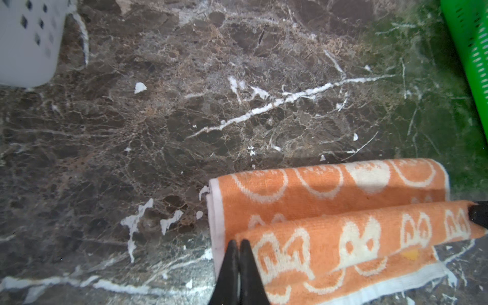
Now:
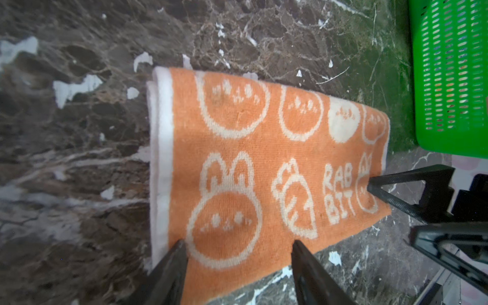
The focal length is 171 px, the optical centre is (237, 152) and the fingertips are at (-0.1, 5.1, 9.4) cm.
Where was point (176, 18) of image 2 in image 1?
[221, 156]
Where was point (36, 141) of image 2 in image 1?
[154, 257]
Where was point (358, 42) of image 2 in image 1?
[386, 104]
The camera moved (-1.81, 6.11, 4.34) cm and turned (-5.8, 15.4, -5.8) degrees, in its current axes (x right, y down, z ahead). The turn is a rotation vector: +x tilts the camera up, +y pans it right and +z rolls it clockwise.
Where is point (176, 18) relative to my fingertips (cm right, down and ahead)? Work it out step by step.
Match in image 1: (221, 156)
Lens distortion: small, but non-square pixels can throw off triangulation
Depth ≈ 10.6 cm
Right of the camera ≈ -3.8 cm
Down from the camera ≈ -7.7 cm
From the fingertips = (right, down, depth) − fingertips = (-3.8, -7.7, 10.6) − (-0.1, 5.1, 9.4) = (-3.7, -12.8, 1.2) cm
Is that point where the fingertips would close? no
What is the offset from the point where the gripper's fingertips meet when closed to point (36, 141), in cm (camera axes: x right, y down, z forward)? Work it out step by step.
Match in image 1: (154, 257)
Lens distortion: small, but non-square pixels can throw off triangulation
Depth ≈ 7.7 cm
Right of the camera = (x − centre x) × depth / focal length = (36 − 237) × 7.7 / 171 = -9.1 cm
Down from the camera = (y − centre y) × depth / focal length = (141 − 152) × 7.7 / 171 = -0.5 cm
From the fingertips = (right, down, depth) − fingertips = (-9.1, -0.5, 7.7) − (-0.1, 5.1, 9.4) = (-9.0, -5.6, -1.7) cm
Is that point where the fingertips would close? no
